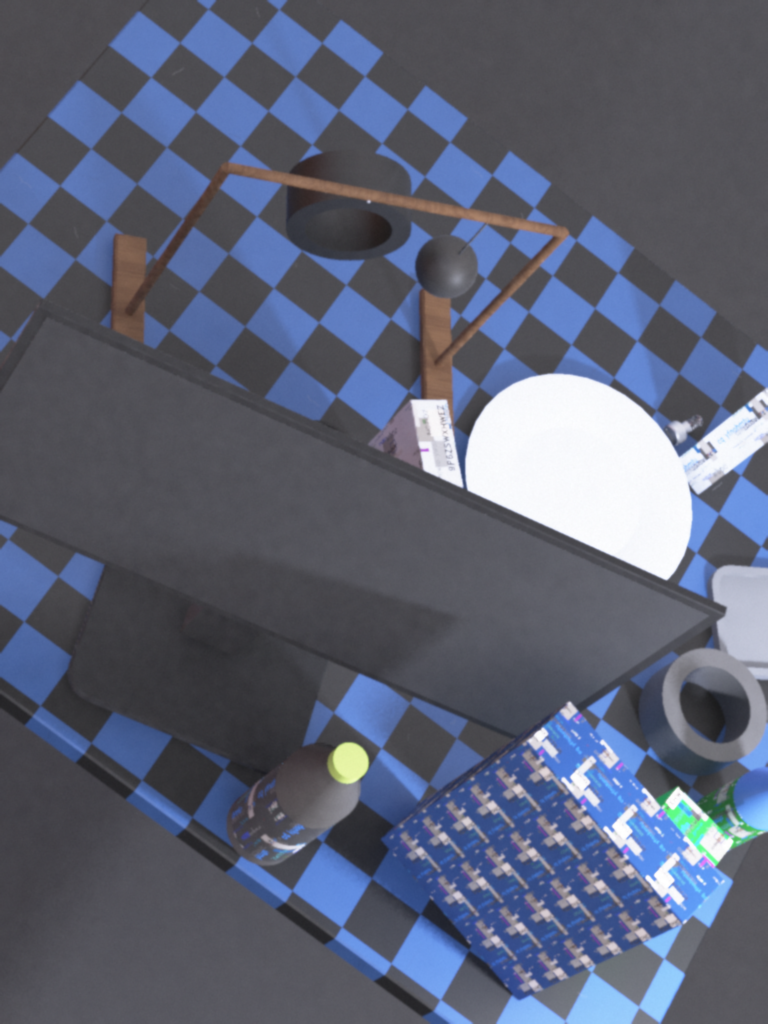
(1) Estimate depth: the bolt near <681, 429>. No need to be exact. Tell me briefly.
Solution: Relative to the camera, the bolt near <681, 429> sits at a depth of 2.5 m.
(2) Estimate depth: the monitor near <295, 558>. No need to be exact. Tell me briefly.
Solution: Relative to the camera, the monitor near <295, 558> sits at a depth of 2.0 m.
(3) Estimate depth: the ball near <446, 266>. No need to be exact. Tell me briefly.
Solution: Relative to the camera, the ball near <446, 266> sits at a depth of 2.2 m.
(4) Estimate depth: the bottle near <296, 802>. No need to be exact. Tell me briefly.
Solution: Relative to the camera, the bottle near <296, 802> sits at a depth of 2.1 m.
